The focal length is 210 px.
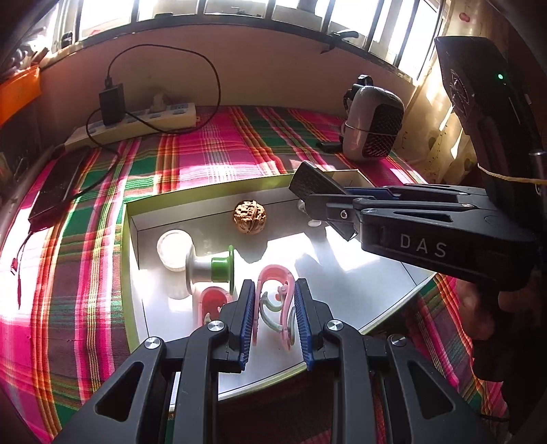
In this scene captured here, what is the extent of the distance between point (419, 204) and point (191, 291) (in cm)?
13.6

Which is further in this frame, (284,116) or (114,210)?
(284,116)

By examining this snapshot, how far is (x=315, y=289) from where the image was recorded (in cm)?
15.9

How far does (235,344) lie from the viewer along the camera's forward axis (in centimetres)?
7.1

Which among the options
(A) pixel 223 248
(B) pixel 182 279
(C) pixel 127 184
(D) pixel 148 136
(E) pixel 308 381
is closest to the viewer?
(E) pixel 308 381

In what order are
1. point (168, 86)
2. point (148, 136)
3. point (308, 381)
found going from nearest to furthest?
point (308, 381), point (148, 136), point (168, 86)

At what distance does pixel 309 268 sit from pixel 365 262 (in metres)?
0.059

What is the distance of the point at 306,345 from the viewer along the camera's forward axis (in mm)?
74

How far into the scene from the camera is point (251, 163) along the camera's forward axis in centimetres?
25.5

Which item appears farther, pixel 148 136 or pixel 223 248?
pixel 148 136

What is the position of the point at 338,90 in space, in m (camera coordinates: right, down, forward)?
(0.171, -0.371, 0.443)

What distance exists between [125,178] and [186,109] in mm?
178

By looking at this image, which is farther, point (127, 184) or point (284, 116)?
point (284, 116)

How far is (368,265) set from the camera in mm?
182

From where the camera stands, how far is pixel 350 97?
0.281 metres

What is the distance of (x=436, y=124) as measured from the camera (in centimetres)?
47.8

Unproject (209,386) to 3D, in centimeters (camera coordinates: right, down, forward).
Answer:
(-1.9, 4.6, 4.8)

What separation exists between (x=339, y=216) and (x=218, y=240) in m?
0.098

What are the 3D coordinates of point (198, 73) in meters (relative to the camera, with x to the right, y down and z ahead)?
(-0.154, -0.322, 0.318)

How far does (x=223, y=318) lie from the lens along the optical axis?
8.4cm

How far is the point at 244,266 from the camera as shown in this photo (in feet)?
0.525

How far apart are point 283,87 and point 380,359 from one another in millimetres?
516

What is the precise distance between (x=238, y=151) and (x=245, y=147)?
0.057 feet
